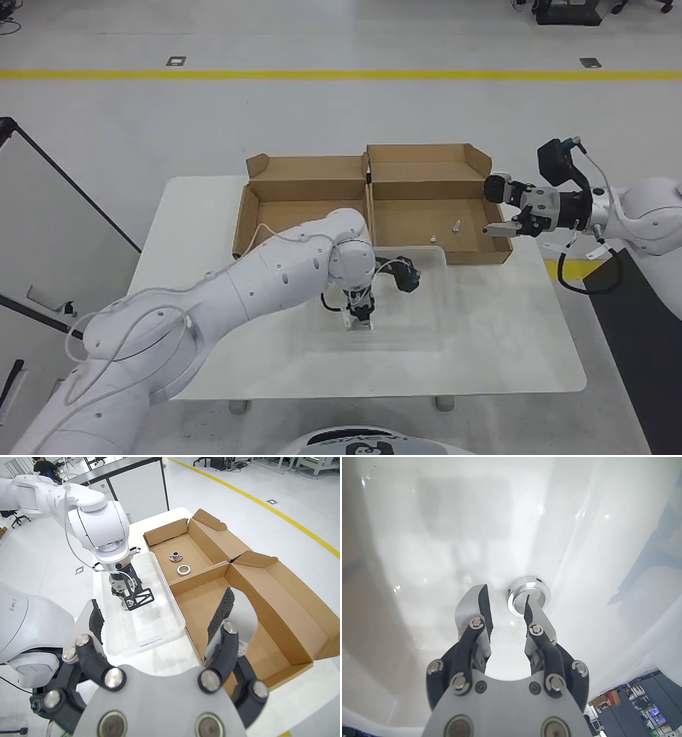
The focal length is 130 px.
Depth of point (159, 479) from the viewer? 862 mm
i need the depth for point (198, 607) 409 mm
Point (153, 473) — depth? 824 mm
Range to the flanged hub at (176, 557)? 528 mm
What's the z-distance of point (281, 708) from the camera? 245 mm
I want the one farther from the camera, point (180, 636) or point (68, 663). point (180, 636)
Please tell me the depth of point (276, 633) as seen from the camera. 304 mm
